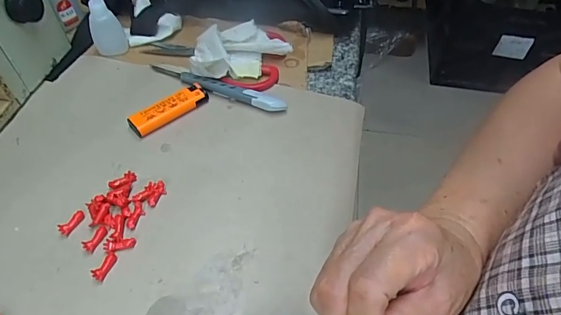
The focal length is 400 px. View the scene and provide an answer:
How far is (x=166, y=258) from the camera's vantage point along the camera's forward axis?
0.312 metres

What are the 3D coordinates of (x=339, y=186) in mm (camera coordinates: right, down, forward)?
(54, 26, 363)

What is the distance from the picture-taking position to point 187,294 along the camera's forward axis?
296 millimetres

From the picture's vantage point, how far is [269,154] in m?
0.379

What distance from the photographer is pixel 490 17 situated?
4.603 feet

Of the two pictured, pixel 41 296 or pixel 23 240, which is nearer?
pixel 41 296

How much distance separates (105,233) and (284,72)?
0.813ft

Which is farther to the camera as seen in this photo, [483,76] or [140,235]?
[483,76]

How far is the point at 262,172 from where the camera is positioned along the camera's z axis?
36.5 centimetres

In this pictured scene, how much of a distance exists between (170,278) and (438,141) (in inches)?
50.31

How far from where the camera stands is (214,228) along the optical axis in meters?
0.329

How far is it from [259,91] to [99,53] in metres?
0.201

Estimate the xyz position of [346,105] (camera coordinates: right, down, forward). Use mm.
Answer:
(70, -56, 423)

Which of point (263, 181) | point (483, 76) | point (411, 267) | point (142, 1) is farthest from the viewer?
point (483, 76)

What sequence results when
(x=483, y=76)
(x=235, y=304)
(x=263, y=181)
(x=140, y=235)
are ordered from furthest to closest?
(x=483, y=76), (x=263, y=181), (x=140, y=235), (x=235, y=304)

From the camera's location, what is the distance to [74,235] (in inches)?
12.71

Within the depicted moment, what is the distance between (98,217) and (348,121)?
250 mm

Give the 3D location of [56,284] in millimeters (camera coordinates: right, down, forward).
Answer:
(-169, 96, 302)

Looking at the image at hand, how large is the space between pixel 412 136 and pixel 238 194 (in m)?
1.208

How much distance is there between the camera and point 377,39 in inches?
65.80

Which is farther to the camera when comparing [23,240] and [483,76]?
[483,76]

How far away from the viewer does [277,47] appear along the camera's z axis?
1.451 ft

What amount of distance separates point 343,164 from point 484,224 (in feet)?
0.479
